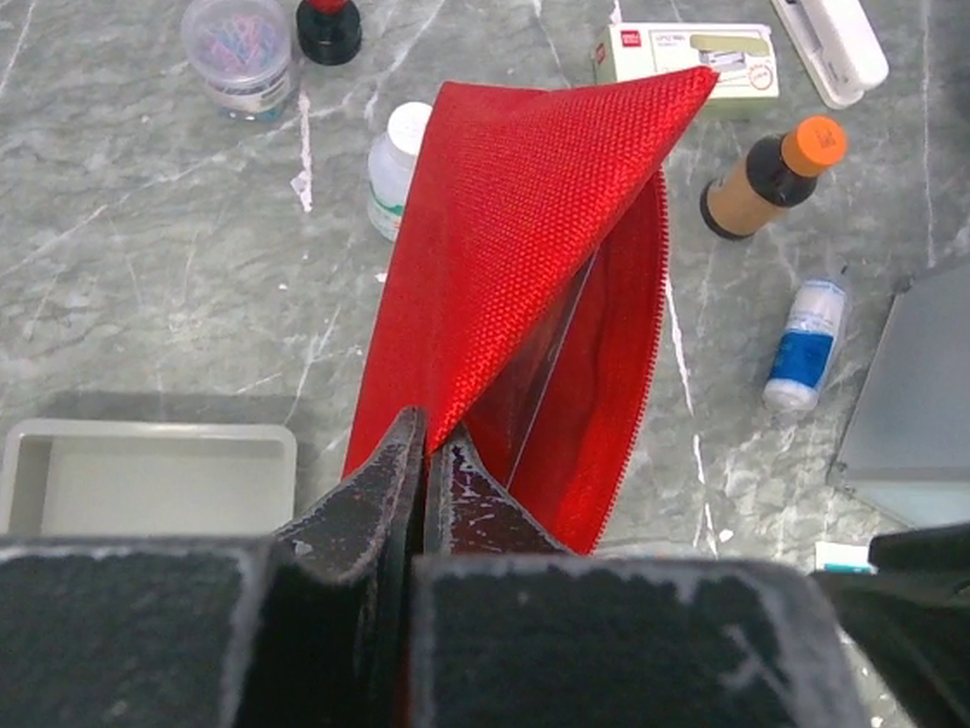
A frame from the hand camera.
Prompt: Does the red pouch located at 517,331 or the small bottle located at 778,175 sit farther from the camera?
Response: The small bottle.

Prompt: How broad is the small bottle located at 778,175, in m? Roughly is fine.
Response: 0.04 metres.

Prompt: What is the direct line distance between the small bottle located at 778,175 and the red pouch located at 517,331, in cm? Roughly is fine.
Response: 32 centimetres.

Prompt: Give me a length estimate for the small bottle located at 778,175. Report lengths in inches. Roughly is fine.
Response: 4 inches.

